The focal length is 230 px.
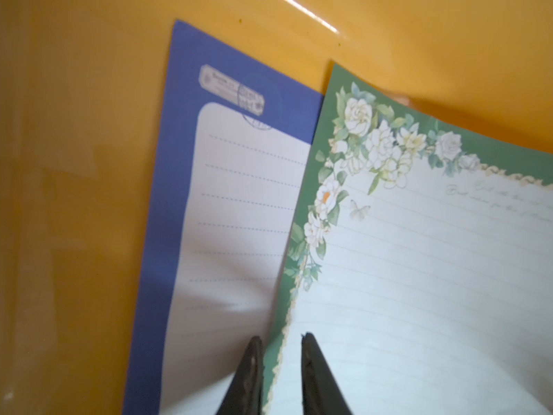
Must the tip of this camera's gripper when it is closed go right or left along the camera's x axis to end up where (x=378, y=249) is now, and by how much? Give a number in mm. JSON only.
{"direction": "right", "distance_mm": 50}

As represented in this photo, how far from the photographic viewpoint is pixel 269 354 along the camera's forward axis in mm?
106

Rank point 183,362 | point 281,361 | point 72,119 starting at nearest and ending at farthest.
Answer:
point 72,119 → point 183,362 → point 281,361

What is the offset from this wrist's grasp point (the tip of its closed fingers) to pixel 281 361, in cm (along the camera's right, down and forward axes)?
(0.0, 1.6, 1.4)

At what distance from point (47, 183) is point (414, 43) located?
13.4cm

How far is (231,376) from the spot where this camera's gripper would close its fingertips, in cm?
2.7

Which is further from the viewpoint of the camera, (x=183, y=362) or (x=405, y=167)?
(x=405, y=167)

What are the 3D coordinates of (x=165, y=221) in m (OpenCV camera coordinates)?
(-0.036, 0.004, 0.077)

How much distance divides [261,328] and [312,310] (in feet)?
0.084

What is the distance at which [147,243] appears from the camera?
0.076 m

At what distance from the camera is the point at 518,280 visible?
120 mm

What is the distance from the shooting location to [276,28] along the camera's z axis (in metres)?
0.083

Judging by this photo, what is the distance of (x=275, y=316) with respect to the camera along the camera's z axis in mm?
107

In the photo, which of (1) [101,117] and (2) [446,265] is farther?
(2) [446,265]

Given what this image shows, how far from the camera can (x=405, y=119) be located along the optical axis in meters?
0.111

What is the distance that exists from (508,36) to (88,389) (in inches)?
7.40

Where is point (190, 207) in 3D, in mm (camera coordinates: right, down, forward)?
(-29, 0, 81)

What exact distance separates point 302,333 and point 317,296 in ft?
0.059

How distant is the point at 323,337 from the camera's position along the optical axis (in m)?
0.115

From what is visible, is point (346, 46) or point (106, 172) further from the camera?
point (346, 46)

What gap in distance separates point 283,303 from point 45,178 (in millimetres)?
92

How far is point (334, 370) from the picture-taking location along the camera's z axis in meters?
0.119

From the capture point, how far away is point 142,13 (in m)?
0.067

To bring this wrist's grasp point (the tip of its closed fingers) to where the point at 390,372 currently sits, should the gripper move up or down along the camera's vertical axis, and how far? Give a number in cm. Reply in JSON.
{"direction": "down", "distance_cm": 3.4}

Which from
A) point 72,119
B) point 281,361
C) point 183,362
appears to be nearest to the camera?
point 72,119

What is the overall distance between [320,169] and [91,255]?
8.7 cm

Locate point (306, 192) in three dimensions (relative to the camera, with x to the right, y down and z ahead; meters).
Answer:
(0.014, -0.006, 0.104)
